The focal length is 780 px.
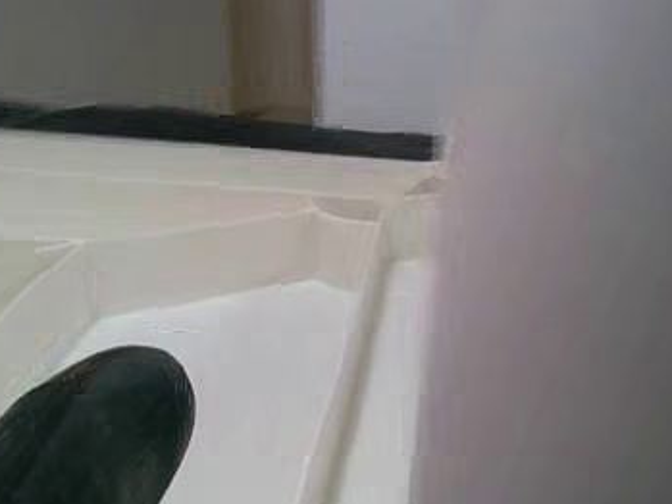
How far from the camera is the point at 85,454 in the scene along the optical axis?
0.069m

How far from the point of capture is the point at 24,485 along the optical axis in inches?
2.61

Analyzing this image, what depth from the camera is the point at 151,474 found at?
0.270ft

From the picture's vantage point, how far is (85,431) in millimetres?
71

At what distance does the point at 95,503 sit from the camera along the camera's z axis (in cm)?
6.9
